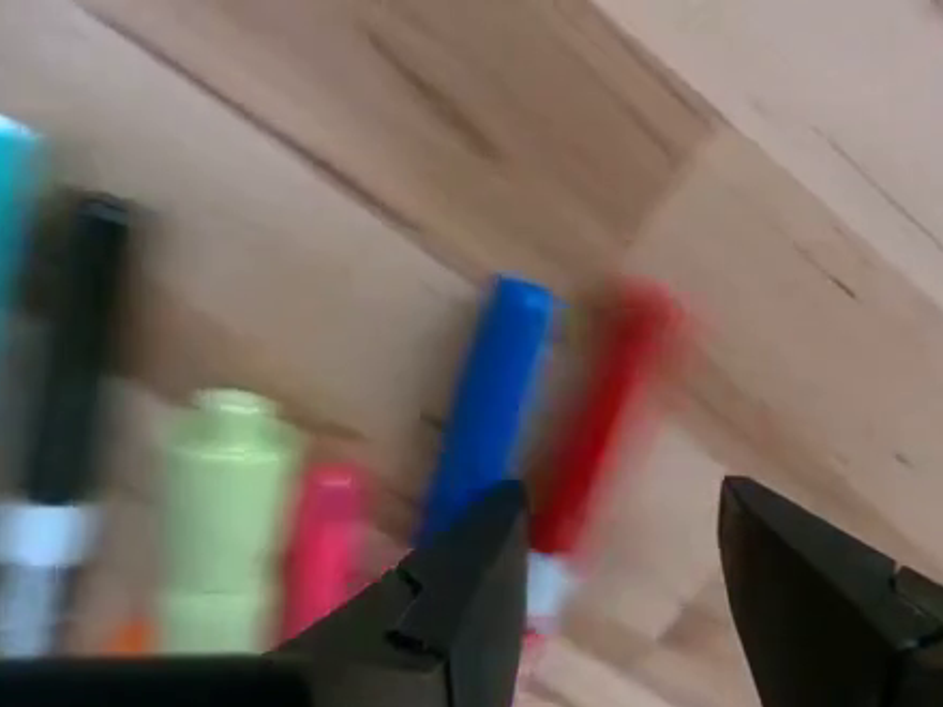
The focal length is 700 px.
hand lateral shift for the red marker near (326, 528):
Left: 2 in.
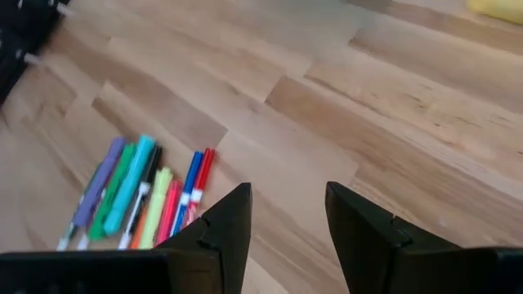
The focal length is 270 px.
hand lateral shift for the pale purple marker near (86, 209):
Left: 9 in.
